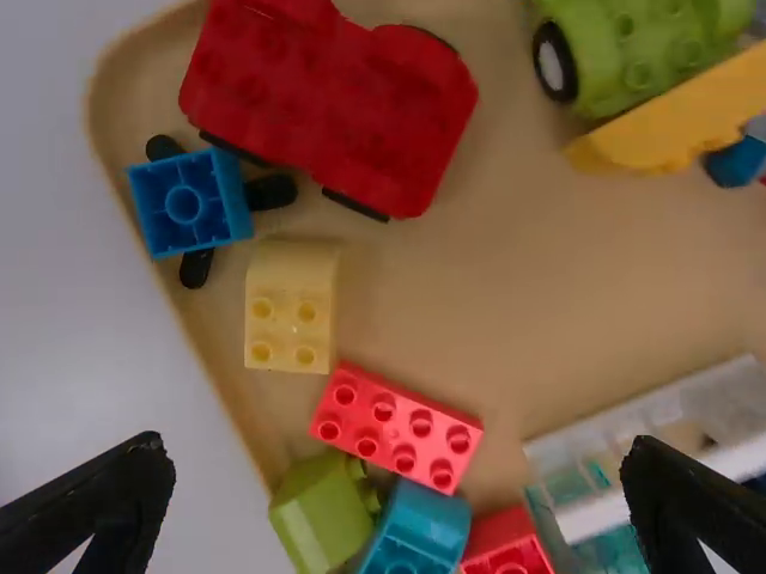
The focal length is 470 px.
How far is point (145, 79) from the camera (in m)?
0.176
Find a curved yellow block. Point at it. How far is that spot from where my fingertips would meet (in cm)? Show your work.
Where the fingertips would meet: at (395, 461), depth ≈ 9.5 cm
Curved yellow block: at (692, 120), depth ≈ 13.8 cm
Ahead = object depth - fingertip depth = 13.8 - 9.5 = 4.3 cm
Right of the fingertips ≈ 8.9 cm
Down from the fingertips ≈ -8.6 cm
Straight-line distance = √(ahead² + right² + down²) = √(4.3² + 8.9² + (-8.6)²) = 13.1 cm
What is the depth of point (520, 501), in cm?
19.7
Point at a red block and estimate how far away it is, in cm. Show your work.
Location: (424, 441)
Opposite edges: (323, 396), (469, 460)
Size in pixels = √((469 - 323)² + (460 - 396)²) = 159 px
Real size ≈ 6.3 cm
Depth = focal length · real size / size in pixels = 470 · 6.3 / 159 = 18.6 cm
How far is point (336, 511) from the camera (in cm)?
17.7
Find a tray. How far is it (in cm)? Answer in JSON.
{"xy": [552, 292], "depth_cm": 18.1}
